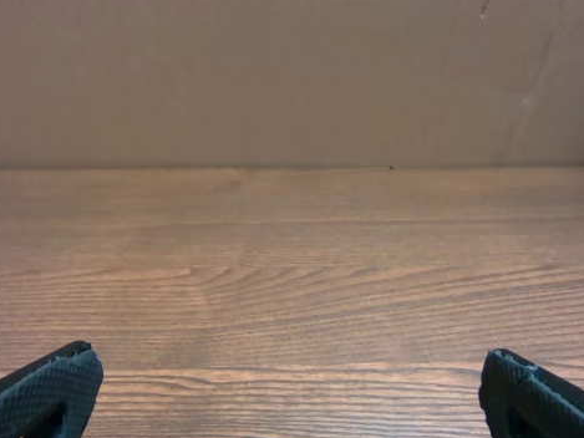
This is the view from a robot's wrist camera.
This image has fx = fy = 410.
[request] Let me know the depth of the point at (x=514, y=31).
[reply] 0.518 metres.
[request] Need depth of the point at (x=62, y=164) from the camera.
[reply] 0.617 metres.
[request] Please compute the straight-line distance between the point at (x=514, y=31) and the point at (x=9, y=246).
[reply] 0.657 metres.
[request] Depth of the point at (x=294, y=75) from the viewer?
[reply] 0.544 metres.
[request] What is the depth value of the point at (x=51, y=365)?
[reply] 0.078 metres.
